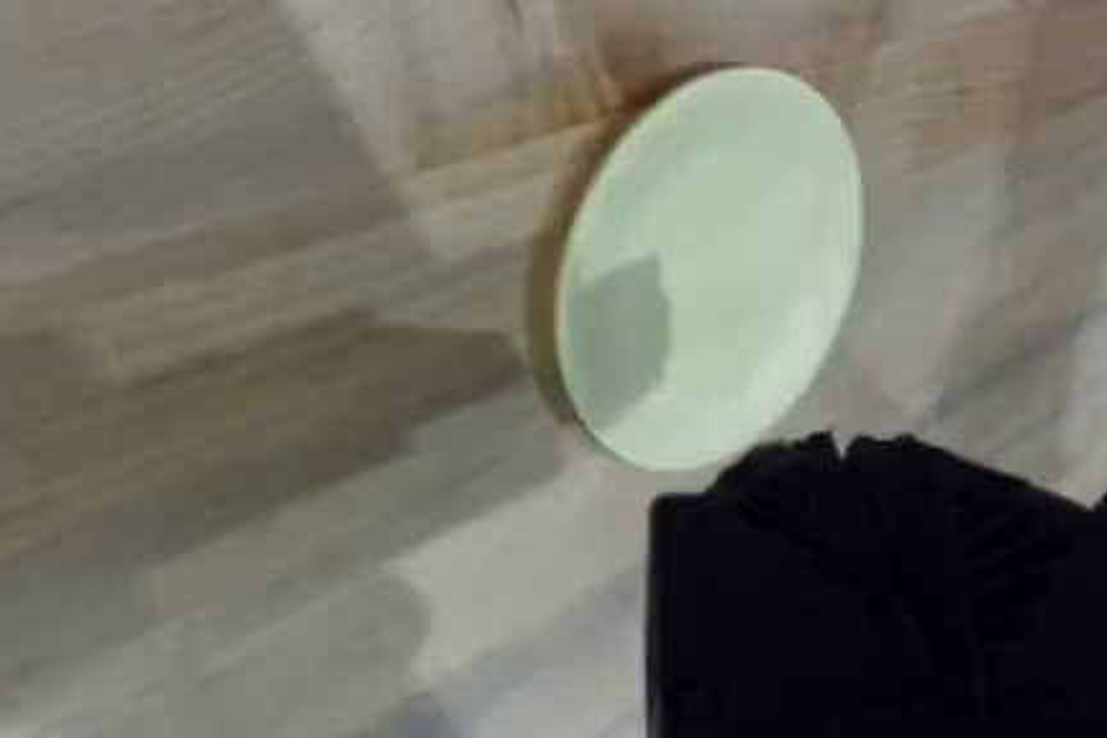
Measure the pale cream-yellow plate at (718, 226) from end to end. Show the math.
True size ≈ 11.4 cm
Opposite edges: (644, 464), (774, 72)
Apparent size = sqrt((774 - 644)^2 + (464 - 72)^2) = 413 px
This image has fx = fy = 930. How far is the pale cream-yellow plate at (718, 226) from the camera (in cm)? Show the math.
Depth = focal length * true size / apparent size = 930 * 11.4 / 413 = 25.7 cm
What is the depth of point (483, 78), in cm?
20.2
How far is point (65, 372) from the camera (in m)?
0.170
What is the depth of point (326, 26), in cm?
17.8
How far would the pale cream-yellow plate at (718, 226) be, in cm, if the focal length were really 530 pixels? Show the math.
Depth = focal length * true size / apparent size = 530 * 11.4 / 413 = 14.6 cm
